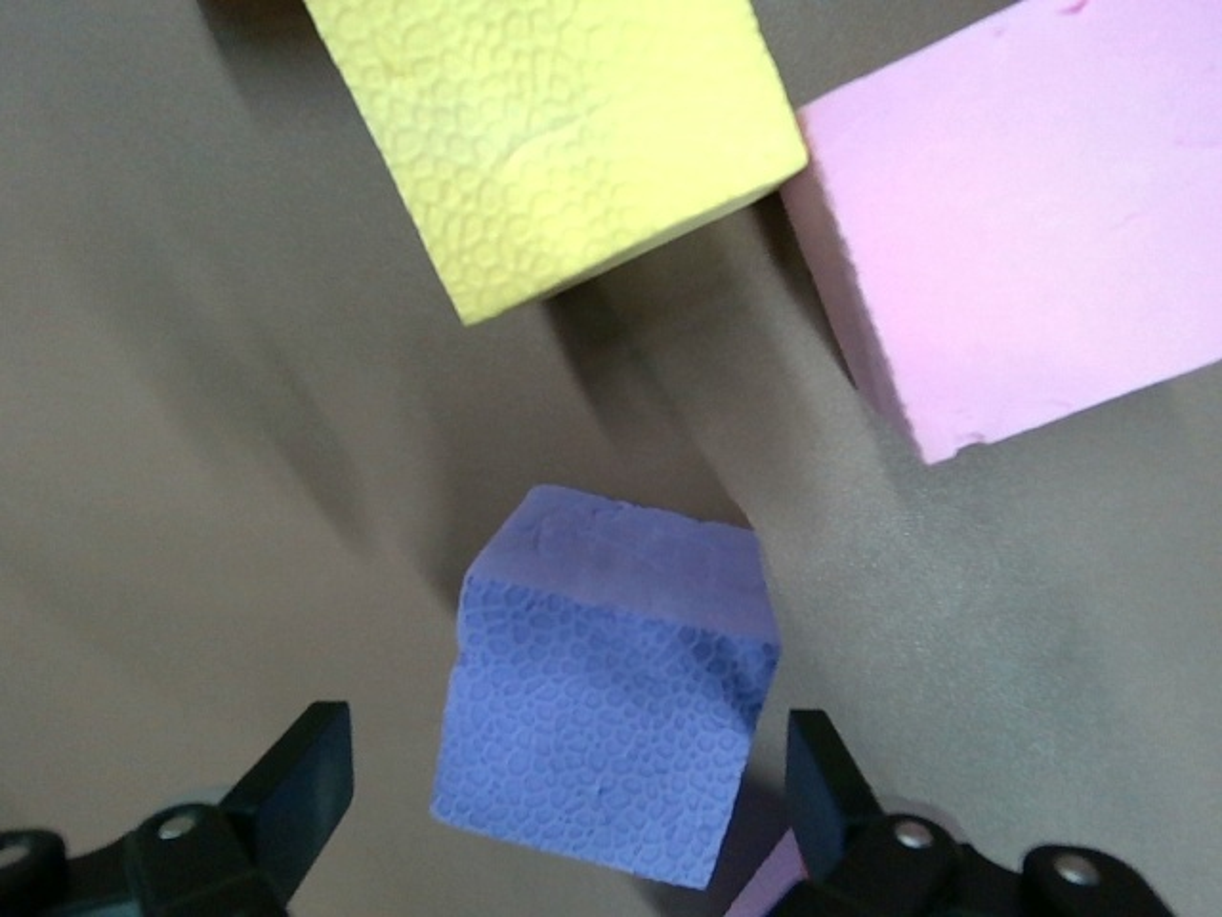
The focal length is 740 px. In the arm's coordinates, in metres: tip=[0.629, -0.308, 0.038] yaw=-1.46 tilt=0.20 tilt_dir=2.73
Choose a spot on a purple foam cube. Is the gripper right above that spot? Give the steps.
Purple foam cube: at (608, 717)
Going straight down, the gripper lands at: (570, 746)
Gap right in the picture ≈ 0.011 m
Gap up in the picture ≈ 0.020 m
Picture right, in the arm's axes = (cos(yaw), sin(yaw)) = (cos(-1.46), sin(-1.46)) = (0.111, -0.994)
Picture up, in the arm's axes = (-sin(yaw), cos(yaw)) = (0.994, 0.111)
Move = gap right · picture right + gap up · picture up = 0.011 · (0.111, -0.994) + 0.020 · (0.994, 0.111) = (0.021, -0.009) m
New position = tip + move = (0.629, -0.308) + (0.021, -0.009) = (0.650, -0.317) m
Length of the move = √(0.021² + (-0.009)²) = 0.023 m
Lined up (within 0.02 m)? 0.023 ≥ 0.02, so no
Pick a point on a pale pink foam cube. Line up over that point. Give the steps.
Pale pink foam cube: at (1022, 230)
Going straight down, the gripper lands at: (570, 746)
Gap right in the picture ≈ 0.075 m
Gap up in the picture ≈ 0.106 m
Picture right, in the arm's axes = (cos(yaw), sin(yaw)) = (cos(-1.46), sin(-1.46)) = (0.111, -0.994)
Picture up, in the arm's axes = (-sin(yaw), cos(yaw)) = (0.994, 0.111)
Move = gap right · picture right + gap up · picture up = 0.075 · (0.111, -0.994) + 0.106 · (0.994, 0.111) = (0.114, -0.063) m
New position = tip + move = (0.629, -0.308) + (0.114, -0.063) = (0.743, -0.371) m
Length of the move = √(0.114² + (-0.063)²) = 0.130 m
Lined up to begin with (within 0.02 m)? 0.130 ≥ 0.02, so no
